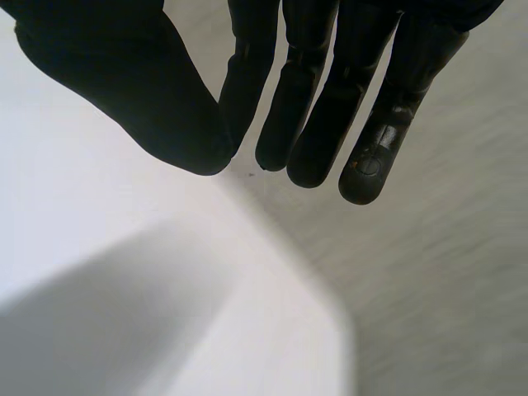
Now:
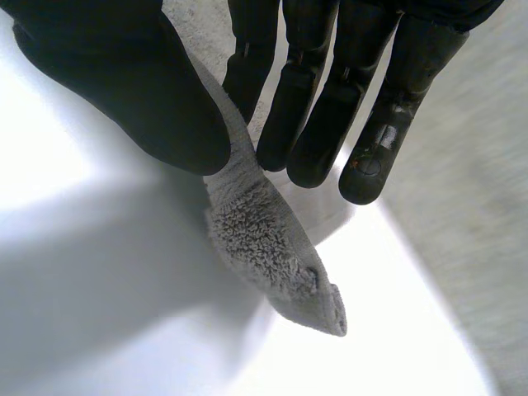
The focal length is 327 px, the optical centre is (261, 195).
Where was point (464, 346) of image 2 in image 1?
[318, 289]
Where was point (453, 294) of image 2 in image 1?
[303, 244]
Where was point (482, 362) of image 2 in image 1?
[336, 300]
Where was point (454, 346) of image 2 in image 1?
[303, 291]
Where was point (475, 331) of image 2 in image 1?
[327, 273]
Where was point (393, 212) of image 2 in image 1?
[237, 176]
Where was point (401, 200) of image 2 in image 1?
[241, 162]
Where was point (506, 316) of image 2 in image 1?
[347, 252]
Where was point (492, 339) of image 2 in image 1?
[340, 277]
